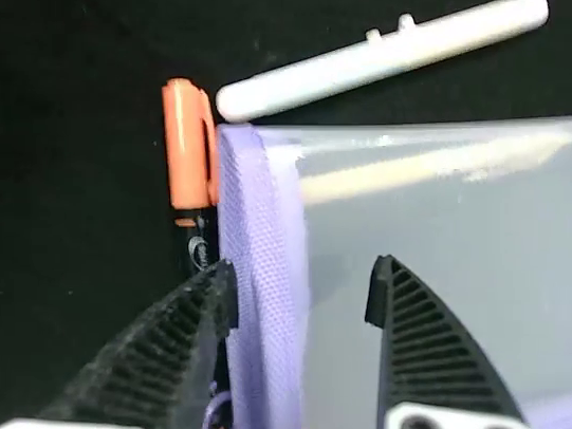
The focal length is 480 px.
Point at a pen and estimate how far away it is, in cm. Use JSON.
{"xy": [380, 60], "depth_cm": 18.2}
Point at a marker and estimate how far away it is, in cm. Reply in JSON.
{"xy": [186, 145], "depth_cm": 16.5}
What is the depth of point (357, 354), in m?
0.186
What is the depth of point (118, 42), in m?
0.167
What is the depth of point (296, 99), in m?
0.176
